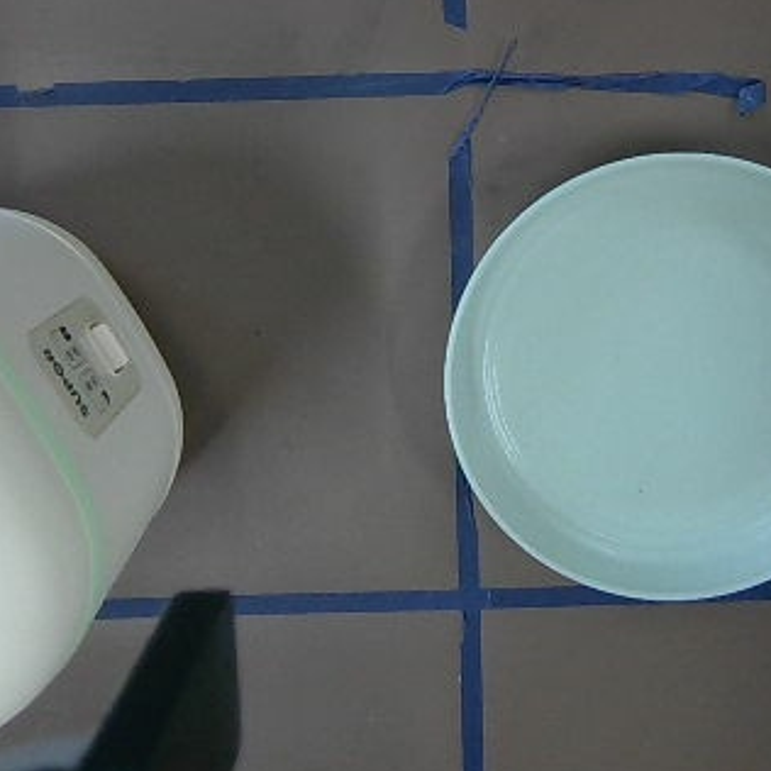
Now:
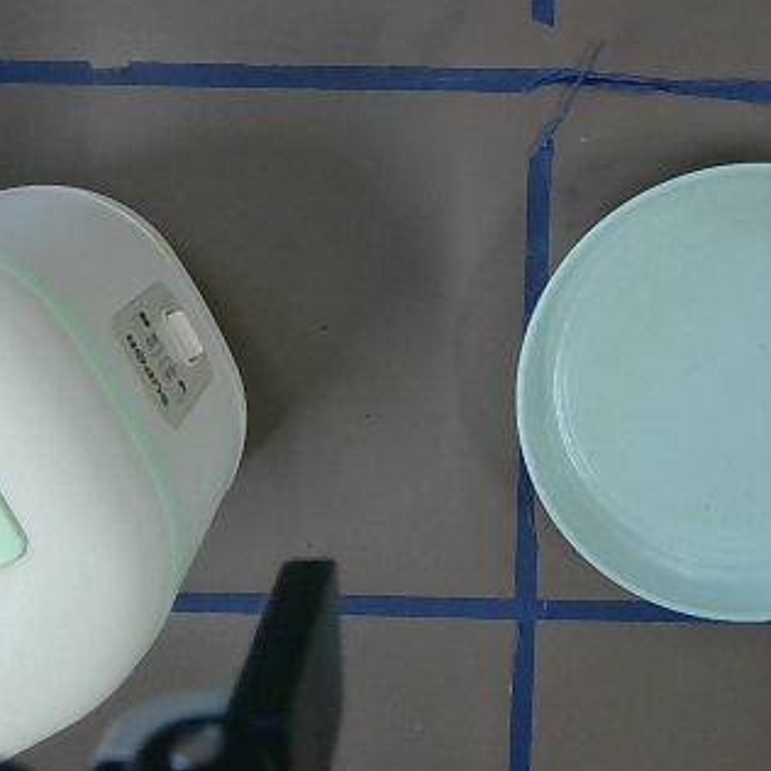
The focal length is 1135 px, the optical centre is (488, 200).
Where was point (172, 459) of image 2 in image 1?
[90, 468]
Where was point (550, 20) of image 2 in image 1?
[462, 23]
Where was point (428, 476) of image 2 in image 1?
[367, 474]
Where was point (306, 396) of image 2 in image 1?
[244, 401]
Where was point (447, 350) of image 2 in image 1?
[380, 349]
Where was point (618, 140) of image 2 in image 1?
[535, 137]
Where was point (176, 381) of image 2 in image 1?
[99, 392]
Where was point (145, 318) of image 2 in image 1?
[65, 332]
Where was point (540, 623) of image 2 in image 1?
[485, 612]
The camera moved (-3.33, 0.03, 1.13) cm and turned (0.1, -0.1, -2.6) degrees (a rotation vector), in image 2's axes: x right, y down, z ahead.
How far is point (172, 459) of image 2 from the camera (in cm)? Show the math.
Match in image 1: (90, 468)
Lens distortion: small
Corrected for the turn = (90, 468) rotated by (-0.1, 0.1, 2.6) degrees = (80, 452)
Parallax in x = 80 - 172 = -92 px
Pixels from centre = 80 - 488 = -408 px
Depth = (focal length · move right - pixels from centre · move ahead) / parallax = (1135 · (-3.33) - (-408) · 1.13) / (-92) = (-3779.55 - (-461.04)) / (-92) = -3318.51 / (-92) = 36.1 cm
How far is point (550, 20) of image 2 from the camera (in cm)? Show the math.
Match in image 1: (462, 23)
Lens distortion: small
Corrected for the turn = (462, 23) rotated by (-0.1, 0.1, 2.6) degrees = (472, 24)
Parallax in x = 472 - 550 = -78 px
Pixels from centre = 472 - 488 = -16 px
Depth = (focal length · move right - pixels from centre · move ahead) / parallax = (1135 · (-3.33) - (-16) · 1.13) / (-78) = (-3779.55 - (-18.08)) / (-78) = -3761.47 / (-78) = 48.2 cm
